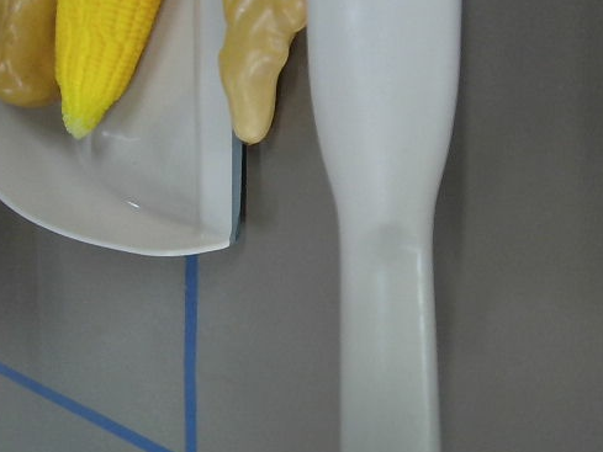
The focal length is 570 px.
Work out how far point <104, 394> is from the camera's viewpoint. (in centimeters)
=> 41.1 cm from the camera.
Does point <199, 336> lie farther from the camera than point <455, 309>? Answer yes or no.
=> yes
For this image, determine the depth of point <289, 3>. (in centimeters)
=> It's 23.7 cm away.
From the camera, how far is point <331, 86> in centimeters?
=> The camera is 14.6 cm from point <331, 86>.
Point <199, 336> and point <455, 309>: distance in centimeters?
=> I'd say 16.4 cm.
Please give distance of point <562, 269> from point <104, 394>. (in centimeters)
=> About 32.6 cm, straight-line.
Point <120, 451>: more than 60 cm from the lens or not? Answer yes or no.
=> no
